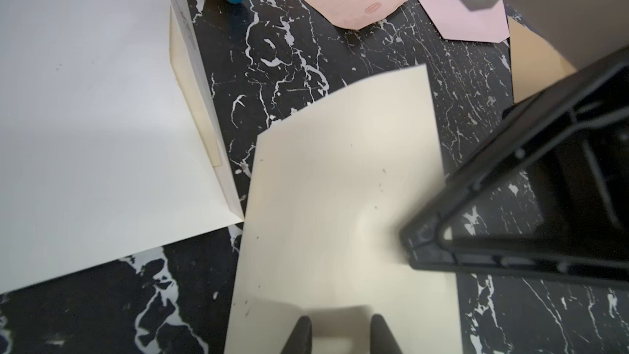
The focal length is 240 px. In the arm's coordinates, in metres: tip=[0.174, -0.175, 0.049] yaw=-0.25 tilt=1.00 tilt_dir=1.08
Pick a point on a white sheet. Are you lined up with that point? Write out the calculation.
White sheet: pixel (348, 168)
Spot straight below the gripper: (341, 328)
Offset right in the image ≈ -0.003 m
Offset up in the image ≈ 0.058 m
Image right, in the arm's axes = (cos(yaw), sin(yaw)) = (cos(-0.25), sin(-0.25)) = (0.969, -0.247)
Image up, in the arm's axes = (-sin(yaw), cos(yaw)) = (0.247, 0.969)
Move = offset right × image right + offset up × image up = -0.003 × (0.969, -0.247) + 0.058 × (0.247, 0.969) = (0.011, 0.057) m
New position = tip + move = (0.174, -0.175) + (0.011, 0.057) = (0.185, -0.118) m
Length of the move = √(0.011² + 0.057²) = 0.058 m
Lined up (within 0.02 m)? 0.058 ≥ 0.02, so no
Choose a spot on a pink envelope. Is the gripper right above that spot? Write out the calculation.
Pink envelope: pixel (460, 27)
Spot straight below the gripper: (341, 328)
Offset right in the image ≈ 0.178 m
Offset up in the image ≈ 0.334 m
Image right, in the arm's axes = (cos(yaw), sin(yaw)) = (cos(-0.25), sin(-0.25)) = (0.969, -0.247)
Image up, in the arm's axes = (-sin(yaw), cos(yaw)) = (0.247, 0.969)
Move = offset right × image right + offset up × image up = 0.178 × (0.969, -0.247) + 0.334 × (0.247, 0.969) = (0.255, 0.280) m
New position = tip + move = (0.174, -0.175) + (0.255, 0.280) = (0.429, 0.105) m
Length of the move = √(0.255² + 0.280²) = 0.379 m
Lined up (within 0.02 m)? 0.379 ≥ 0.02, so no
